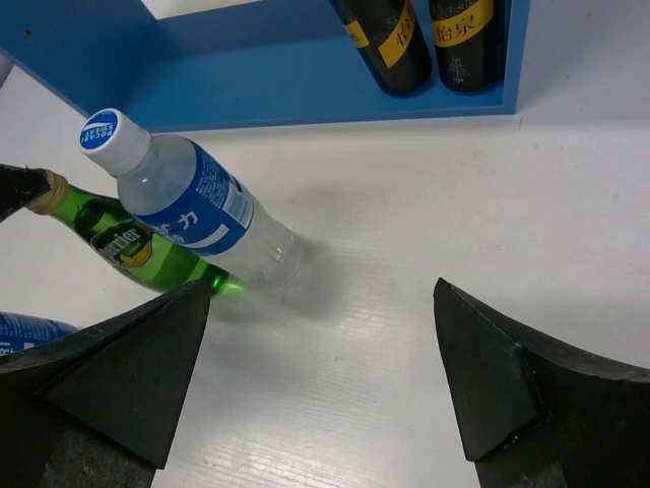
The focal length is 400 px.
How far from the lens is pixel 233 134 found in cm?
47.0

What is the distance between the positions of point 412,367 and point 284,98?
1.043 feet

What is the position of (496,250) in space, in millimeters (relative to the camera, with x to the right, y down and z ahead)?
(134, 7, 328)

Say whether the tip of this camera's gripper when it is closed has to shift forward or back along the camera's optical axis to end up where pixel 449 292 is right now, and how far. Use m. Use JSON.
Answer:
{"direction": "back", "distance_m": 0.020}

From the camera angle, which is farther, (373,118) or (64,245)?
(64,245)

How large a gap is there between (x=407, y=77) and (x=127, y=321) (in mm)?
344

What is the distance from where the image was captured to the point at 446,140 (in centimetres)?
37.9

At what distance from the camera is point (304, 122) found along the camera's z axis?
0.438m

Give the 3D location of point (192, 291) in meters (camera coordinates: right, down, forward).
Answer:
(-0.047, 0.017, 0.134)

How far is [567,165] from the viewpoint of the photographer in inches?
13.18

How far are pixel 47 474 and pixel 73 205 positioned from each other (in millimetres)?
237

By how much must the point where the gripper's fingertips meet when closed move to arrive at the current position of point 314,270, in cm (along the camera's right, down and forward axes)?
(-1.2, 0.8, 22.3)

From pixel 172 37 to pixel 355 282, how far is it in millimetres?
463

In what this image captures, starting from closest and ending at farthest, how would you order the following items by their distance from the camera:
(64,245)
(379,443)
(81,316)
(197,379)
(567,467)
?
(567,467) → (379,443) → (197,379) → (81,316) → (64,245)

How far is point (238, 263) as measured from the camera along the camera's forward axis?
1.036ft

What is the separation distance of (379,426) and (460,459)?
0.062 m

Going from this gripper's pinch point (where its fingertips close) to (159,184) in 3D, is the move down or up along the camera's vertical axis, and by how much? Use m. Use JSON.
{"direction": "up", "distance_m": 0.052}

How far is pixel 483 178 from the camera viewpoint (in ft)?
1.161

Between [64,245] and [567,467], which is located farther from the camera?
[64,245]

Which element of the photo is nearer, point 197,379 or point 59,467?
point 59,467

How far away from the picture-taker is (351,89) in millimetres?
424

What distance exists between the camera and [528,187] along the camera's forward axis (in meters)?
0.338

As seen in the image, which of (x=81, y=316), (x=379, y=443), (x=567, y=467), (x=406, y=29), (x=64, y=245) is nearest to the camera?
(x=567, y=467)

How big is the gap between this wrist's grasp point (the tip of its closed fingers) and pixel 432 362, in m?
0.197

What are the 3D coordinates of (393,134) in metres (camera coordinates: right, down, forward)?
(0.060, -0.108, 0.400)

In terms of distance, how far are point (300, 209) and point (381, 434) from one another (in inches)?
8.50

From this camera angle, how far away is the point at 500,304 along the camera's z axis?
31.1 cm
